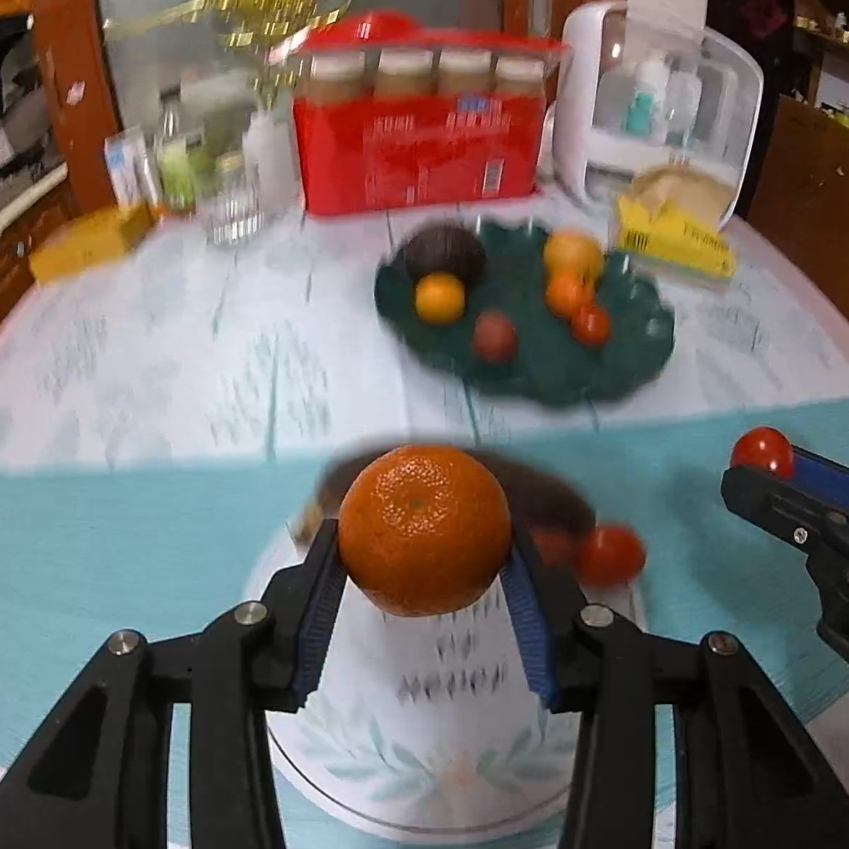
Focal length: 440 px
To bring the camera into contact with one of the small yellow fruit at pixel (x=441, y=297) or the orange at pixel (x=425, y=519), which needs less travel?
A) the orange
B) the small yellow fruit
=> A)
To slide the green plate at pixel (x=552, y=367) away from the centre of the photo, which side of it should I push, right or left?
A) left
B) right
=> A)
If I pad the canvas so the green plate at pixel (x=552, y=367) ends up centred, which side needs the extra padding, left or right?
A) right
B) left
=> A)
